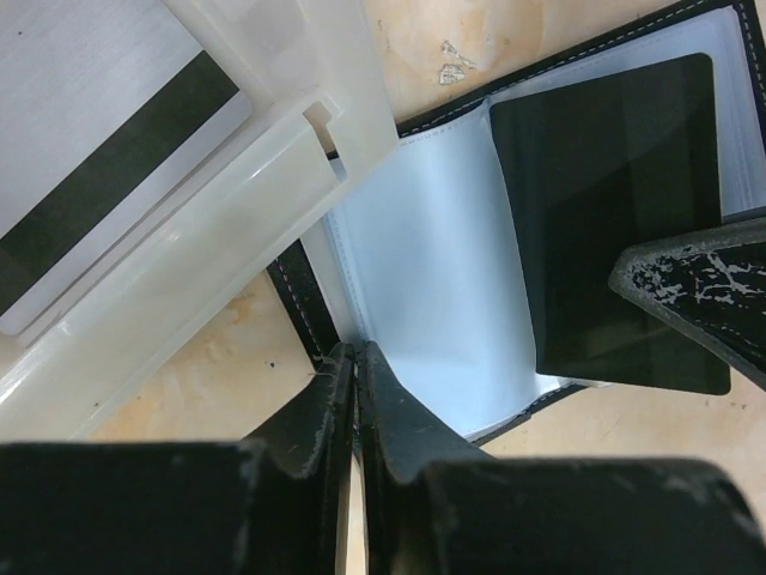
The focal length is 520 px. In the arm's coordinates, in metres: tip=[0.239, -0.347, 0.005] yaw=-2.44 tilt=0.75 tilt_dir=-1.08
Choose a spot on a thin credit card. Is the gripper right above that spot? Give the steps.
Thin credit card: pixel (71, 110)
Spot straight below the gripper: (352, 354)
Error right in the picture ≈ -0.069 m
Error up in the picture ≈ 0.064 m
Picture right, in the arm's axes = (cos(yaw), sin(yaw)) = (cos(-2.44), sin(-2.44)) = (-0.764, -0.645)
Picture up, in the arm's axes = (-sin(yaw), cos(yaw)) = (0.645, -0.764)
Move = error right * picture right + error up * picture up = -0.069 * (-0.764, -0.645) + 0.064 * (0.645, -0.764) = (0.094, -0.004) m
New position = tip + move = (0.239, -0.347) + (0.094, -0.004) = (0.333, -0.351) m
Length of the move = sqrt(0.094^2 + (-0.004)^2) = 0.094 m
Lined up (within 0.02 m)? 0.094 >= 0.02, so no
